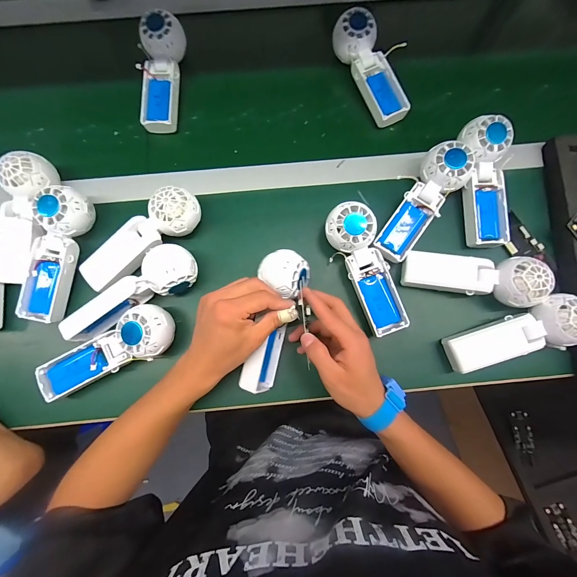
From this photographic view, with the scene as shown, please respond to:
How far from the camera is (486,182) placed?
1.297 ft

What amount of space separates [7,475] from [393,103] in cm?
69.9

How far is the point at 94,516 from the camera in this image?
30.1 centimetres

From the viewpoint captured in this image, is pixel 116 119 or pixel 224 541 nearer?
pixel 224 541

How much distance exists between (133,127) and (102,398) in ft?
1.343

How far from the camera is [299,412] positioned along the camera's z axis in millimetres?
488

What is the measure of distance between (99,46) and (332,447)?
0.787 metres

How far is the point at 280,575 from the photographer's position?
0.199 m

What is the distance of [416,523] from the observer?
240 millimetres

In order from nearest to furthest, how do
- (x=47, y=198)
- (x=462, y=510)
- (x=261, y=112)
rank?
(x=462, y=510) < (x=47, y=198) < (x=261, y=112)

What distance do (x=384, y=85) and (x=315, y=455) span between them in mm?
537

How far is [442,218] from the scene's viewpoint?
42.1cm

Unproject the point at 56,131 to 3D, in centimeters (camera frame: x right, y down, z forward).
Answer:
(-36.5, -24.7, 44.9)

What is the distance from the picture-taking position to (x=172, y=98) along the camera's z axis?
0.425 meters

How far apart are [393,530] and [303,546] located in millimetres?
73

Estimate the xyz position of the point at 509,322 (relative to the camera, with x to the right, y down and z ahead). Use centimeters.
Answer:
(27.3, 4.2, 35.1)

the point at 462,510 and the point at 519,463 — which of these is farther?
the point at 519,463

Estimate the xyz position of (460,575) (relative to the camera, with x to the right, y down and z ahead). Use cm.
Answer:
(11.9, 19.9, 19.9)

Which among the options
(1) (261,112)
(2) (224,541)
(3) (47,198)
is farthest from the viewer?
(1) (261,112)

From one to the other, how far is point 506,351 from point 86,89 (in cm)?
75.9

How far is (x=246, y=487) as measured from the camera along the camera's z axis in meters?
0.305

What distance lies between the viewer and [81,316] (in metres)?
0.349
